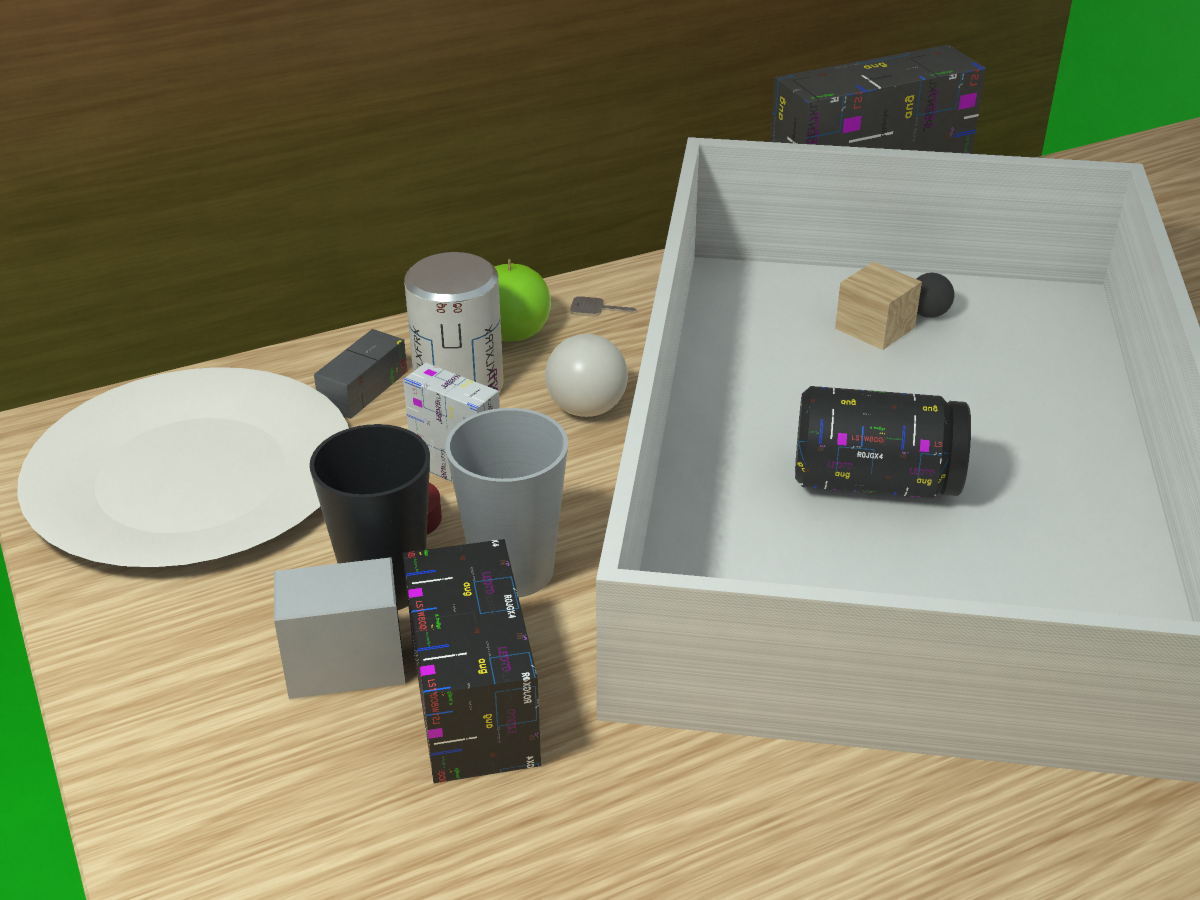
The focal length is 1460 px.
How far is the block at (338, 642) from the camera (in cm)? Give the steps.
True size ~ 8.3 cm
Edges: (330, 565), (344, 691)
Size in pixels = sqrt((344 - 330)**2 + (691 - 565)**2) = 127 px
Distance = focal length * true size / size in pixels = 1460 * 8.3 / 127 = 95.4 cm
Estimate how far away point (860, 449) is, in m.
1.053
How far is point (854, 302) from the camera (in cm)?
125.5
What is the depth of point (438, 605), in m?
0.894
